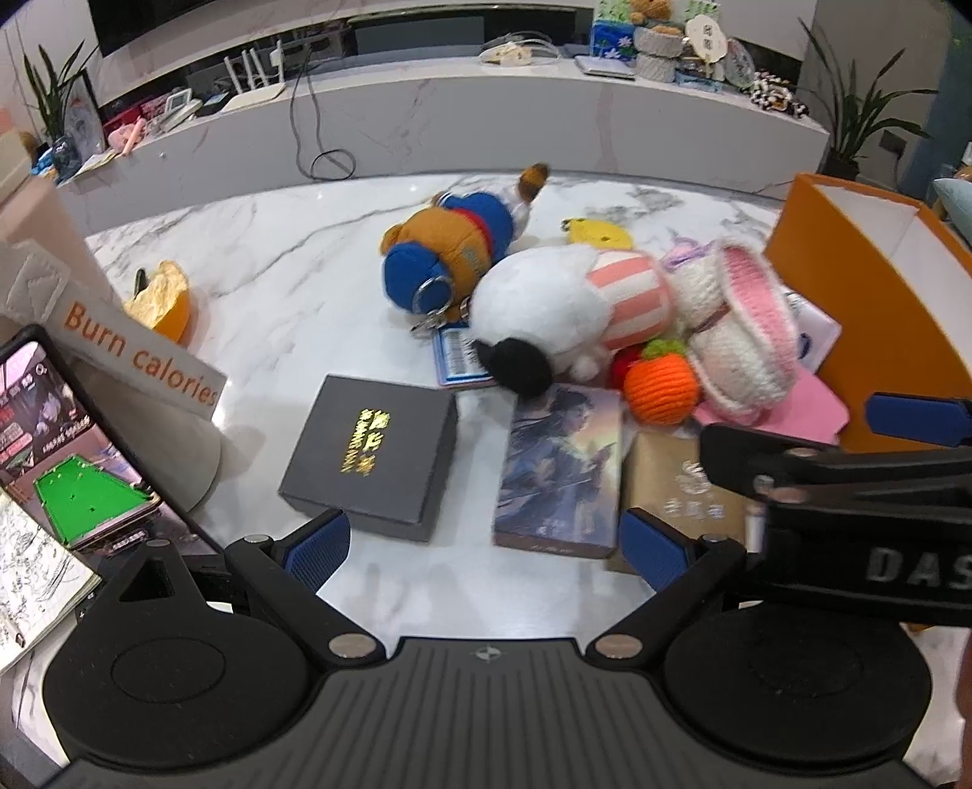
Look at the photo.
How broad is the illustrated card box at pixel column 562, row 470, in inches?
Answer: 2.2 inches
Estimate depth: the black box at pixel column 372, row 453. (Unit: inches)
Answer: 8.3 inches
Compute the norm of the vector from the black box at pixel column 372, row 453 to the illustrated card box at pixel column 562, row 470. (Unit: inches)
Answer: 3.6 inches
